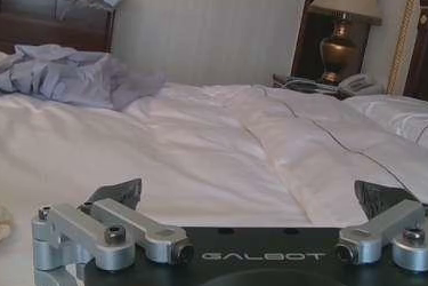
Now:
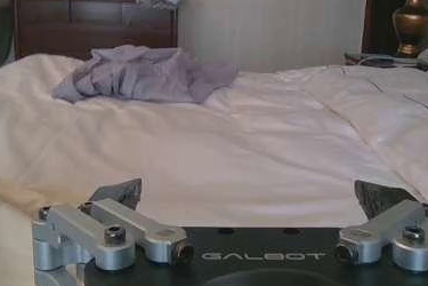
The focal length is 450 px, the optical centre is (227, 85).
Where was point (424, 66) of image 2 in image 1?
[342, 95]
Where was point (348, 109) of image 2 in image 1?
[261, 130]
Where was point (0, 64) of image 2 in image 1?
out of view
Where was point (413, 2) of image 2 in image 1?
[340, 33]
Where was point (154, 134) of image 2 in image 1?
[67, 138]
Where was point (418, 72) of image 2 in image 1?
[334, 100]
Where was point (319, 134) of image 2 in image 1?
[228, 152]
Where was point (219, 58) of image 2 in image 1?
[152, 65]
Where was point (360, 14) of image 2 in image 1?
[293, 37]
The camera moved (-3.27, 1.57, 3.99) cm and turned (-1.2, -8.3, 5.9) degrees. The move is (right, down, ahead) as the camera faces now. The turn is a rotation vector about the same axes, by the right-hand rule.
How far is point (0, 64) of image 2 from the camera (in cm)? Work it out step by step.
In image 1: out of view, so can't triangulate
Depth: about 350.2 cm
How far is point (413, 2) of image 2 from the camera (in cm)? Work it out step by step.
In image 1: (340, 33)
Lens distortion: small
With the camera's turn undone = (340, 33) rotated by (1.2, 8.3, -5.9) degrees = (406, 5)
Shift in x = 406 - 413 = -7 px, too small to triangulate
Depth: about 247.7 cm
